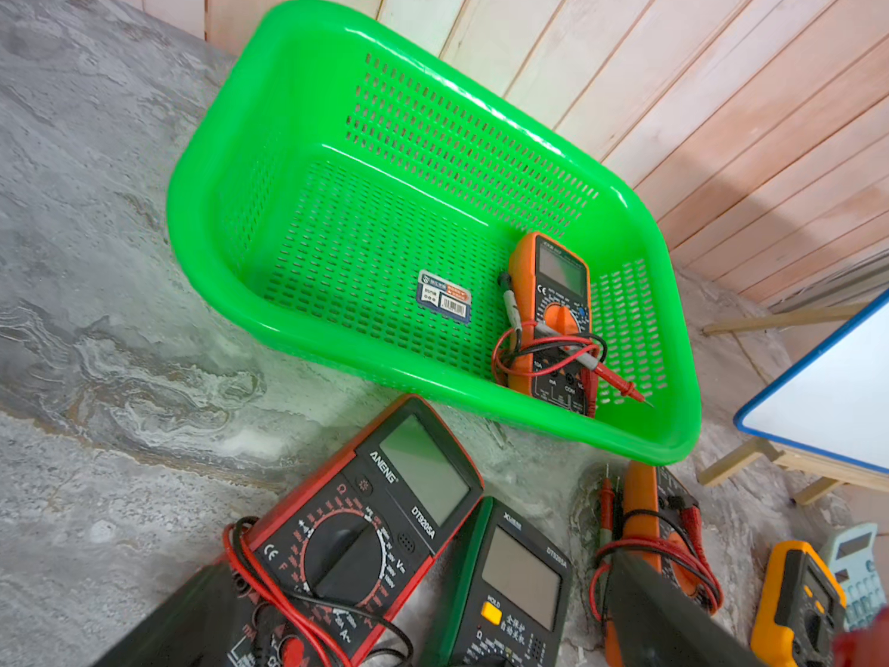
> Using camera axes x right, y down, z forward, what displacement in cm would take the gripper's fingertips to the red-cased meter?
(-4.0, 4.9, 12.6)
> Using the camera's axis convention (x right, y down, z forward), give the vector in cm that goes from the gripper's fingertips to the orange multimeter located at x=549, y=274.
(11.6, -11.4, 27.2)
